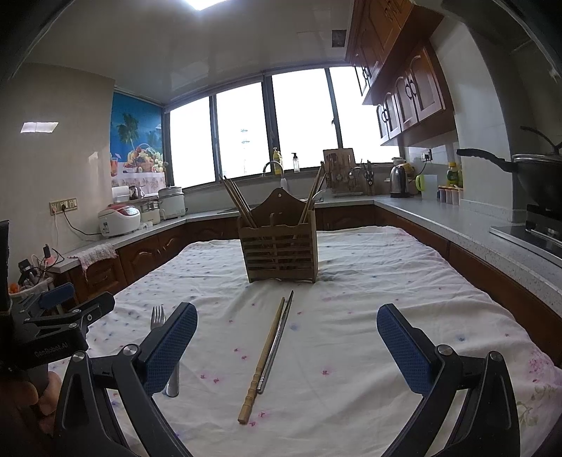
Width of the wooden utensil holder located at (281, 249) greater than 32 cm?
no

Need the closer of the wooden chopstick located at (248, 403) and the fork located at (158, 318) to the camera.
the wooden chopstick

From the camera, how far is the metal chopstick located at (287, 307)? I need it in cm. Round it.
32 cm

distance from camera to the wooden utensil holder located at (281, 249)? I need it in cm. Round it.
39 cm

